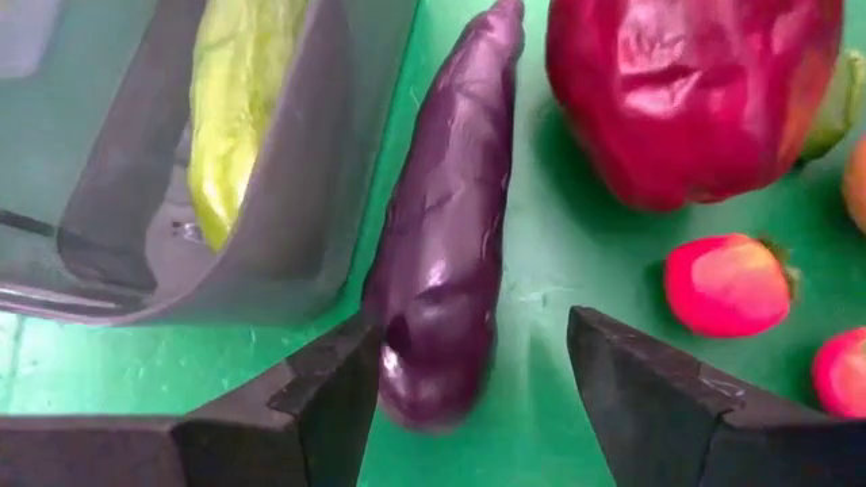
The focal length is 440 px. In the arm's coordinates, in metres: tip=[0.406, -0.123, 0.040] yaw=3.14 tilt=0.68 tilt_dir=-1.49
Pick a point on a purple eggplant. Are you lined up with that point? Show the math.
Purple eggplant: at (447, 244)
Where the gripper would land if lowered vertically: (477, 327)
Error right in the image ≈ -0.008 m
Error up in the image ≈ 0.022 m
Image right, in the arm's axes = (cos(yaw), sin(yaw)) = (cos(3.14), sin(3.14)) = (-1.000, 0.002)
Image up, in the arm's axes = (-sin(yaw), cos(yaw)) = (-0.002, -1.000)
Move = error right · image right + error up · image up = -0.008 · (-1.000, 0.002) + 0.022 · (-0.002, -1.000) = (0.008, -0.022) m
New position = tip + move = (0.406, -0.123) + (0.008, -0.022) = (0.414, -0.145) m
Distance to move = √(0.008² + (-0.022)²) = 0.023 m
Lined up (within 0.02 m)? 0.023 ≥ 0.02, so no
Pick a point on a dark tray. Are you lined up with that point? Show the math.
Dark tray: at (292, 203)
Where the gripper would land if lowered vertically: (477, 327)
Error right in the image ≈ -0.042 m
Error up in the image ≈ 0.025 m
Image right, in the arm's axes = (cos(yaw), sin(yaw)) = (cos(3.14), sin(3.14)) = (-1.000, 0.002)
Image up, in the arm's axes = (-sin(yaw), cos(yaw)) = (-0.002, -1.000)
Move = error right · image right + error up · image up = -0.042 · (-1.000, 0.002) + 0.025 · (-0.002, -1.000) = (0.042, -0.025) m
New position = tip + move = (0.406, -0.123) + (0.042, -0.025) = (0.448, -0.148) m
Distance to move = √(0.042² + (-0.025)²) = 0.049 m
Lined up (within 0.02 m)? 0.049 ≥ 0.02, so no
